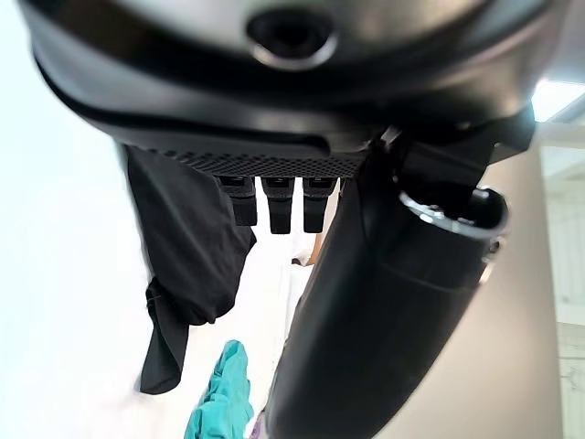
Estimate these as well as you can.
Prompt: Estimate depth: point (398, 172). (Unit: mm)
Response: 63 mm

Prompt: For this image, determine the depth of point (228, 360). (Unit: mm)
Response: 550 mm

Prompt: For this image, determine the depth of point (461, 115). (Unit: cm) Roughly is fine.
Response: 6 cm

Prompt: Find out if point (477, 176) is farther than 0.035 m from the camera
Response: yep

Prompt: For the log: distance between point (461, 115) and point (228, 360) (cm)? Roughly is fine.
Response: 60 cm

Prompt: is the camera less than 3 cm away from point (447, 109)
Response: nope

